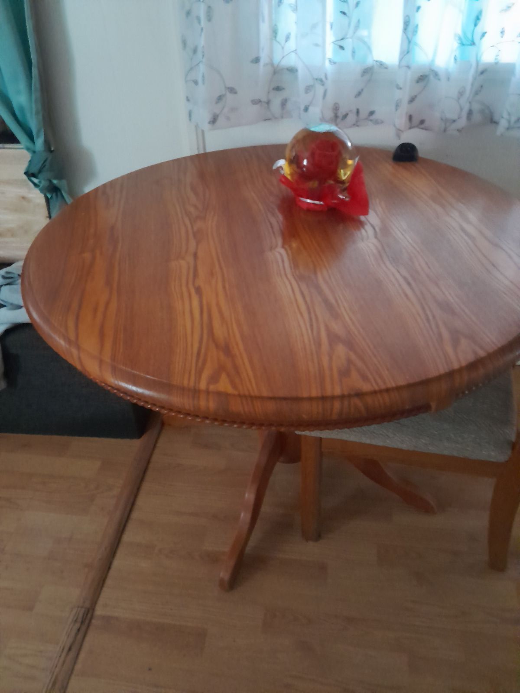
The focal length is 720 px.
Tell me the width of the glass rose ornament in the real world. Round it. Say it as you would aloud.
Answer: Fourteen centimetres
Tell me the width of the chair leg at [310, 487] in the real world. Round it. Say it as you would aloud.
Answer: Four centimetres
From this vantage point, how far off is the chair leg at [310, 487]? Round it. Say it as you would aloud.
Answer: One hundred forty-seven centimetres
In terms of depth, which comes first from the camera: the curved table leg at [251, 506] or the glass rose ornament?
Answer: The glass rose ornament
